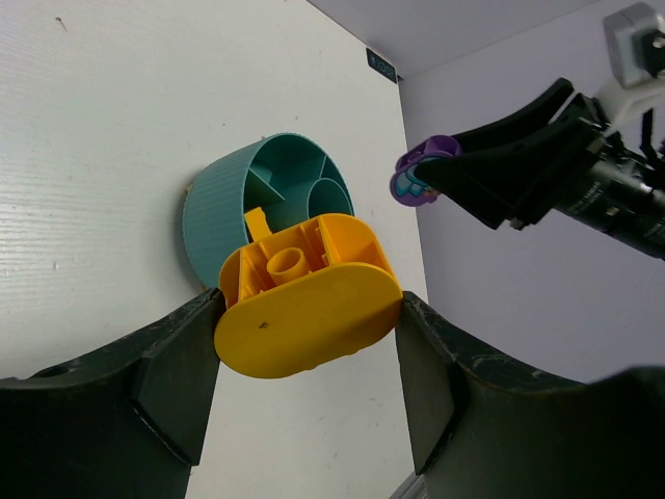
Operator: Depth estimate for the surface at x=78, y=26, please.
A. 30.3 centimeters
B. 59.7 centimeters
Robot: A. 30.3 centimeters
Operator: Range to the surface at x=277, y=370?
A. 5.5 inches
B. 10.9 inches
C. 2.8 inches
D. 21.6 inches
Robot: A. 5.5 inches
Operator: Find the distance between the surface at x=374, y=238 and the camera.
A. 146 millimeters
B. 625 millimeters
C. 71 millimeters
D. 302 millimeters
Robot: A. 146 millimeters
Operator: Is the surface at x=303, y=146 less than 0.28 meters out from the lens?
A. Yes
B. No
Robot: B. No
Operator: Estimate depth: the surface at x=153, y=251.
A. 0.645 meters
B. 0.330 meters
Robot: B. 0.330 meters
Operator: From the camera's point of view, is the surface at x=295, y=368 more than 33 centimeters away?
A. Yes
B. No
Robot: B. No
